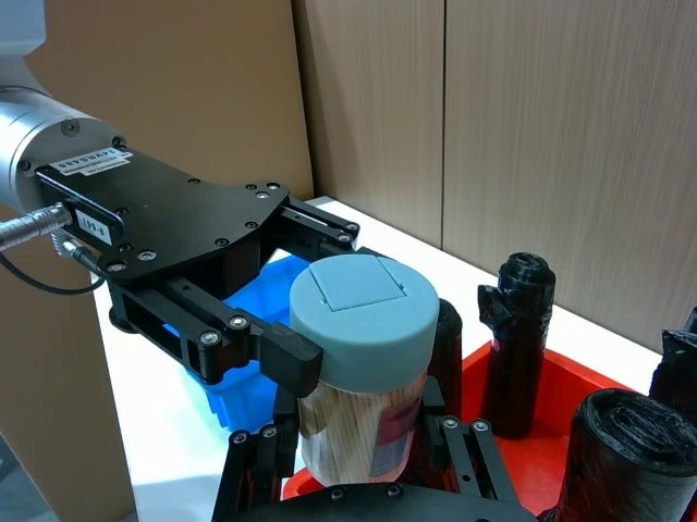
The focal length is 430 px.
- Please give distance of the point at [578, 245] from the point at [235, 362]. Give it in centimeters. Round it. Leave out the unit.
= 47
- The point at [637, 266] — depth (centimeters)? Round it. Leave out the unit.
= 44
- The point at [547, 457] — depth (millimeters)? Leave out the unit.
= 348
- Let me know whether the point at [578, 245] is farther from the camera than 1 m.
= No
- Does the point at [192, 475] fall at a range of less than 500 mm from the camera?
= Yes
